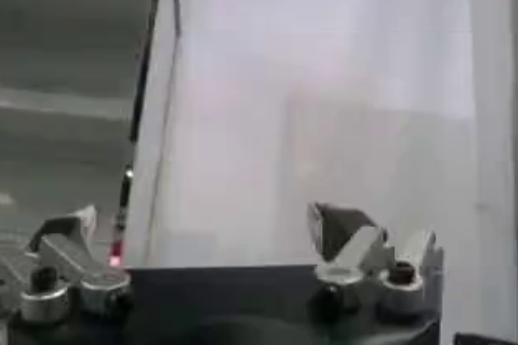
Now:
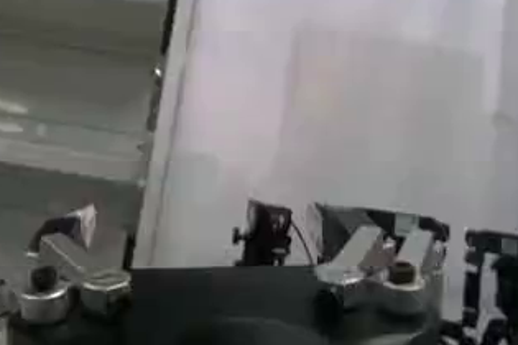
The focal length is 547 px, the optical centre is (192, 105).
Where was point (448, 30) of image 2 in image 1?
[419, 121]
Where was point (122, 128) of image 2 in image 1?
[97, 239]
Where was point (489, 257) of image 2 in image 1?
out of view
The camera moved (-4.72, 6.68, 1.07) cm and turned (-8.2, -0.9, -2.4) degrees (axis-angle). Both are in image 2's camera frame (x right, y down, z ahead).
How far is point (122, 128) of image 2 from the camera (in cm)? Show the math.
In image 1: (97, 239)
Lens distortion: small
Corrected for the turn = (97, 239) rotated by (8.2, 0.9, 2.4) degrees = (104, 154)
Shift in y = 154 − 128 = 26 px
Pixels from centre = 154 − 105 = 49 px
Depth = (focal length × move down − pixels from centre × move ahead) / shift = (547 × 6.68 − 49 × 1.07) / 26 = (3653.96 − 52.43) / 26 = 3601.53 / 26 = 138.5 cm
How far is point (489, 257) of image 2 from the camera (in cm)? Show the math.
In image 1: out of view, so can't triangulate
Depth by eye ≈ 123.6 cm
